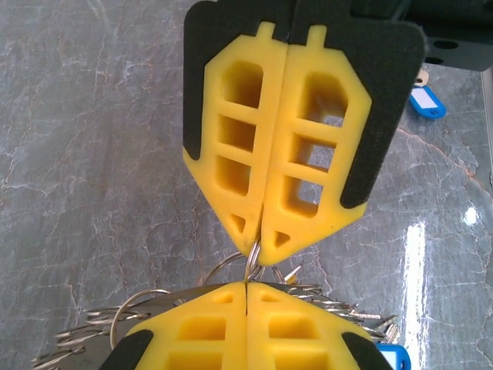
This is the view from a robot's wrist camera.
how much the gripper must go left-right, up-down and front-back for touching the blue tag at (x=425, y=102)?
Right by 148 millimeters, up by 26 millimeters, forward by 189 millimeters
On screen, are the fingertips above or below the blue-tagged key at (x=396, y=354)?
Above
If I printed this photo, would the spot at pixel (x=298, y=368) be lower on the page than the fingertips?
Yes
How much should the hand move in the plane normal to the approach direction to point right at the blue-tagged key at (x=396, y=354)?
Right by 86 millimeters, down by 89 millimeters
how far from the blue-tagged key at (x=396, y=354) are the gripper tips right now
132 millimeters
